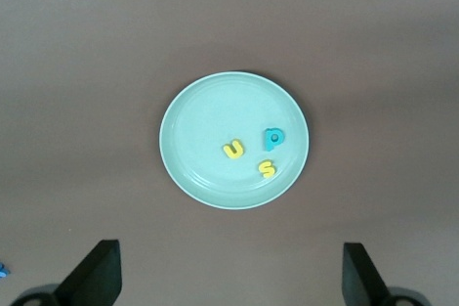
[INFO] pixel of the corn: corn not visible
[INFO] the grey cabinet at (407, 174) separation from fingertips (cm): grey cabinet not visible
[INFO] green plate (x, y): (197, 129)
